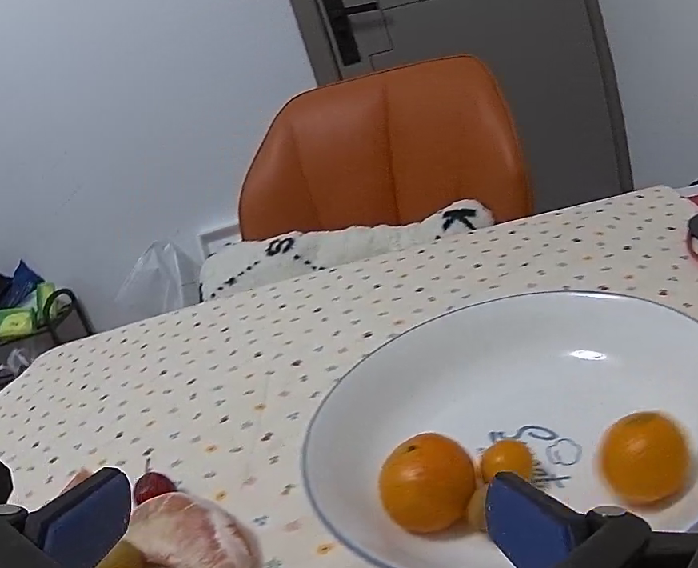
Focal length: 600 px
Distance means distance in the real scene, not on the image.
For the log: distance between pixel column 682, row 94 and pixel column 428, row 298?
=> Roughly 1.194 meters.
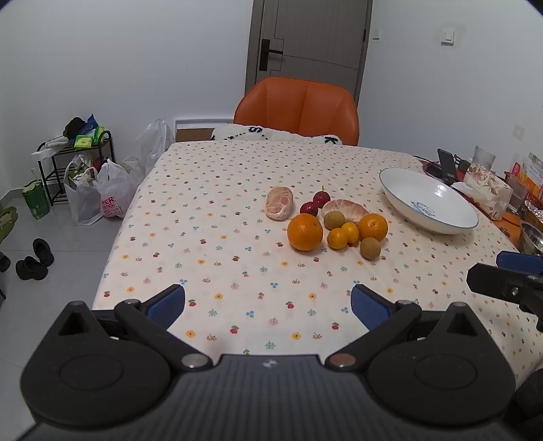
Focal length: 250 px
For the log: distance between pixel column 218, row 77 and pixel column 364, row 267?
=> Roughly 1.688 meters.
